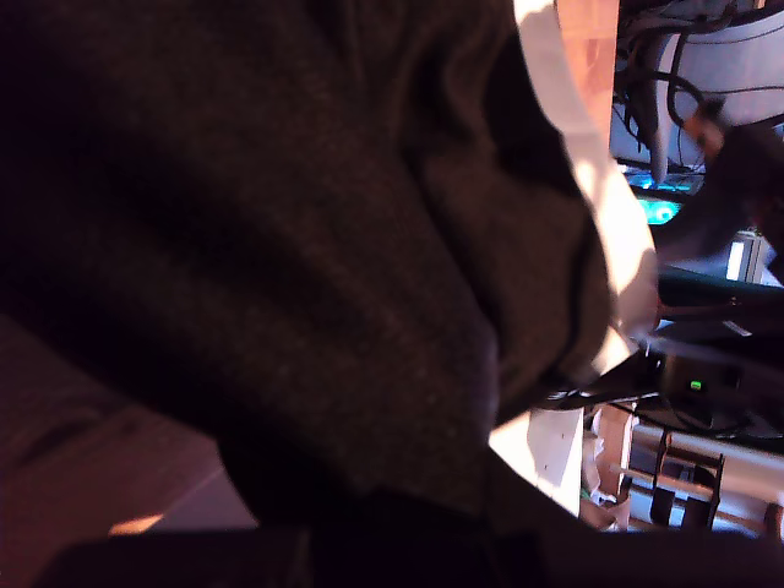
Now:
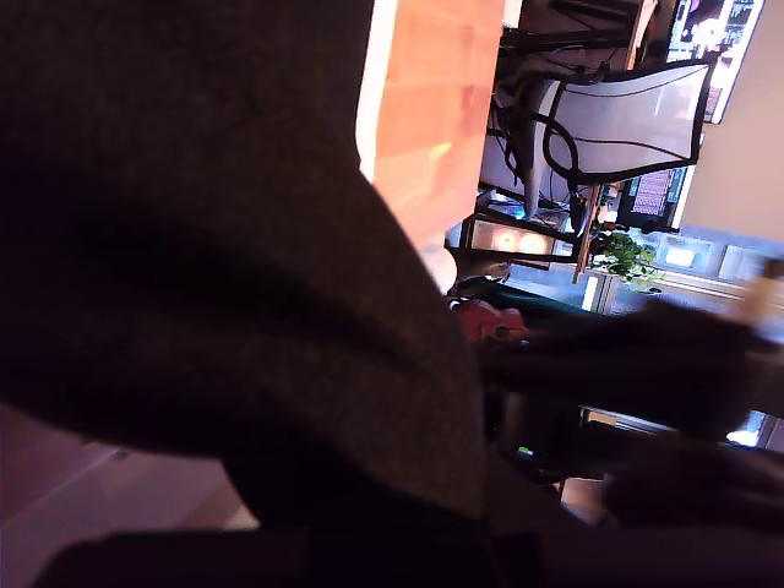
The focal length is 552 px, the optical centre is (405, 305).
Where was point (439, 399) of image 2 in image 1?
moved
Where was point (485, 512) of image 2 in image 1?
on the gripper
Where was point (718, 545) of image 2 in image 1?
on the gripper
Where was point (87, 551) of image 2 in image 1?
on the gripper
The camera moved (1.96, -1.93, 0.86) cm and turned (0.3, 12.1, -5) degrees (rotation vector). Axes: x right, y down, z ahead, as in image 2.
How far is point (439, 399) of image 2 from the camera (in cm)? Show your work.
Match in image 1: it moved, so can't triangulate
Depth ≈ 9.0 cm
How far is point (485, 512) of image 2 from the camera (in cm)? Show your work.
Match in image 1: it moves with the camera, so can't triangulate
Depth ≈ 8.2 cm
